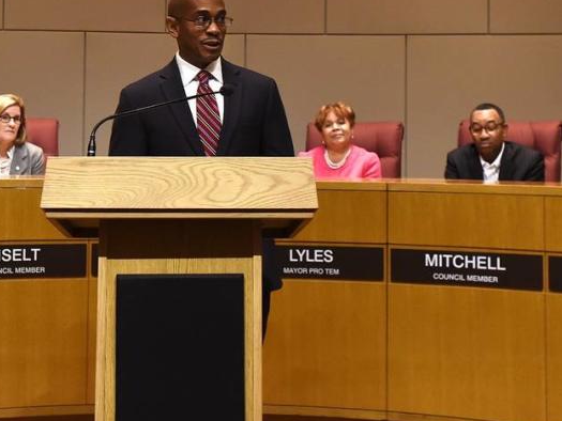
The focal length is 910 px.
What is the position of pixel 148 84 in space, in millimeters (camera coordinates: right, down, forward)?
(-387, -367, 2631)

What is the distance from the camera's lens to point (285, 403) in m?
3.42

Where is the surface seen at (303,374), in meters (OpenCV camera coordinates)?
(0.08, 0.61, 3.40)

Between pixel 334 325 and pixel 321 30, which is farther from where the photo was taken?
pixel 321 30

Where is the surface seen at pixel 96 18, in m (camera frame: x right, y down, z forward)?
(-1.21, -1.27, 5.91)

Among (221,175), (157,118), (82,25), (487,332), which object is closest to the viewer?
(221,175)

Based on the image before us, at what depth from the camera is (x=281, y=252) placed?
3.45m

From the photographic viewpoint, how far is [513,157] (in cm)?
441

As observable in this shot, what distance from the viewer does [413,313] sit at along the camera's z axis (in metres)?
3.32

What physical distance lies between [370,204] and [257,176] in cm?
147

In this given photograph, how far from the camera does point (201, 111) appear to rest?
261 cm

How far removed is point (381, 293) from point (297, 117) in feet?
9.47

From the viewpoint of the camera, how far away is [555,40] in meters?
6.05

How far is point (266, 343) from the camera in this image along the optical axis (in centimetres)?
339

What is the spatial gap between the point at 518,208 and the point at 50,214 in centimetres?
186

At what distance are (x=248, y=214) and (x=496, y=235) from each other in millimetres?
1537

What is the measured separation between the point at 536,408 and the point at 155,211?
180 centimetres

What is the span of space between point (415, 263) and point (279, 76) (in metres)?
2.96

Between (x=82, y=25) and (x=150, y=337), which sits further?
(x=82, y=25)

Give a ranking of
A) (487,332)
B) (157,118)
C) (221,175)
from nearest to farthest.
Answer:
(221,175) → (157,118) → (487,332)

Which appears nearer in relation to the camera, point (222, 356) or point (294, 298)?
point (222, 356)

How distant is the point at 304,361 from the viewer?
11.1 feet

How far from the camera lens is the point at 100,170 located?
1.91m
